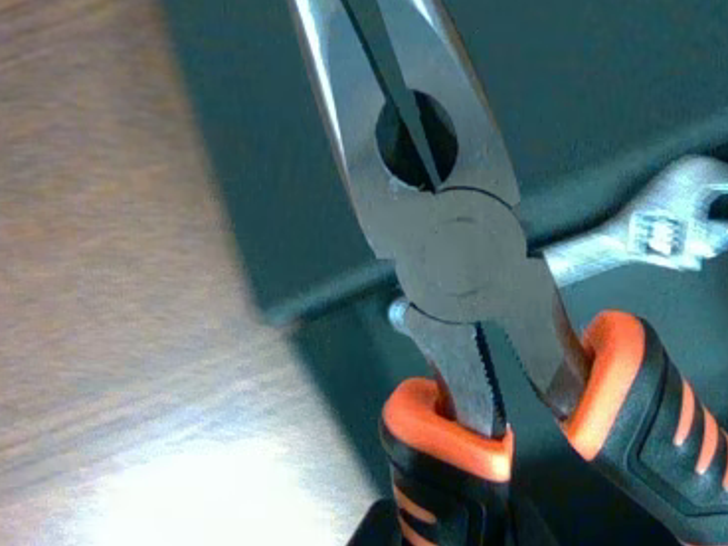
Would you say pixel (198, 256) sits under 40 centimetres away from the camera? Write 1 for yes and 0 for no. 1
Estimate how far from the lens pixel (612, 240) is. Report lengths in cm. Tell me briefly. Roughly 24.1 centimetres.
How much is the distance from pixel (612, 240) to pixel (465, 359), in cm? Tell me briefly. Looks like 18.7 centimetres.
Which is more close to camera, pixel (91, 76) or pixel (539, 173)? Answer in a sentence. Pixel (539, 173) is nearer the lens.
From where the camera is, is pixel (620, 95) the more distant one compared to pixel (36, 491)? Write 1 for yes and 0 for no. 0
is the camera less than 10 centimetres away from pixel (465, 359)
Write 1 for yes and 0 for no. 1
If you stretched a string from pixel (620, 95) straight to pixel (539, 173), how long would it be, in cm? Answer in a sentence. The distance is about 2.9 centimetres.
